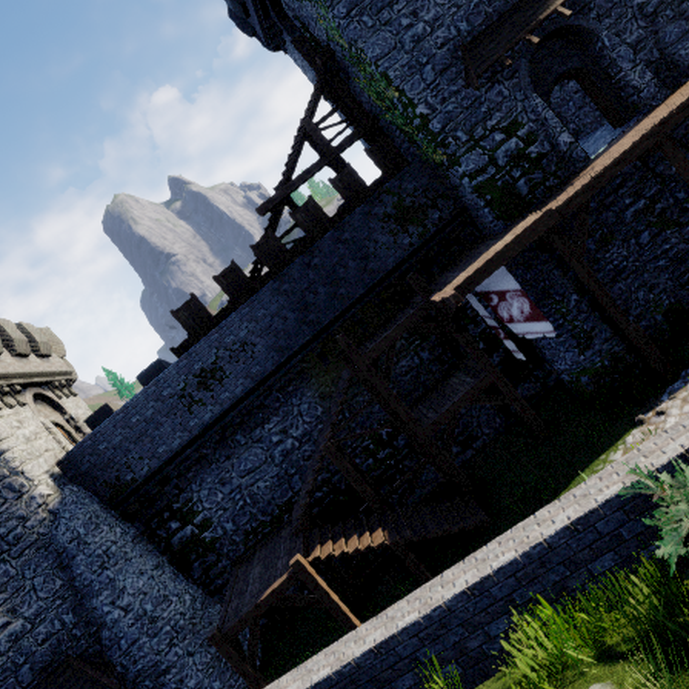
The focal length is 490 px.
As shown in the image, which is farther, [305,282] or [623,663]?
[305,282]

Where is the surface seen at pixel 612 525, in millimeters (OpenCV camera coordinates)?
(3102, 2061, 5867)

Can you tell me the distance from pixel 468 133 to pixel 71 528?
18.7m

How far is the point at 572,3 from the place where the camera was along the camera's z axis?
51.2 feet

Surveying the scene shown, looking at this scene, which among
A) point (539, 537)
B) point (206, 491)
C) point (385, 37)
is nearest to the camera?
point (539, 537)

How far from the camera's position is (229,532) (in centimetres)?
1948

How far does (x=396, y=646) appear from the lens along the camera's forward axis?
6.66 metres

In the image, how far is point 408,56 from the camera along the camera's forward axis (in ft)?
51.9

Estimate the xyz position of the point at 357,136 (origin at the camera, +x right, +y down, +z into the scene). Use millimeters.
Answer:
(537, -8577, 19528)

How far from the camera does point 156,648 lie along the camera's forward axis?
16.6m

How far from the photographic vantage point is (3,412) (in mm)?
17773

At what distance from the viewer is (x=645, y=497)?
5738mm

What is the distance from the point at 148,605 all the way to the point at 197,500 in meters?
3.68

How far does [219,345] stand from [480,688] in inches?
574

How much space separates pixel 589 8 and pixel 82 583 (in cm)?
2542

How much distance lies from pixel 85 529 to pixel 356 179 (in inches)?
622

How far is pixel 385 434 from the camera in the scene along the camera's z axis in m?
19.6

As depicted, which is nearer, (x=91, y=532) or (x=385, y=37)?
(x=385, y=37)

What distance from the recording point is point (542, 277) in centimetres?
1589

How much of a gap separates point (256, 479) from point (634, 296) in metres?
14.9

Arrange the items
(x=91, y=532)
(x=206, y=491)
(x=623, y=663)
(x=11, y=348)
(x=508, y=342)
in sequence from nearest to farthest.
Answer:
(x=623, y=663)
(x=508, y=342)
(x=91, y=532)
(x=206, y=491)
(x=11, y=348)

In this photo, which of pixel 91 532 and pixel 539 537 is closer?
pixel 539 537

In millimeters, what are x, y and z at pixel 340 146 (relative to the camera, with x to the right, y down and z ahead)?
(-155, -8125, 19532)
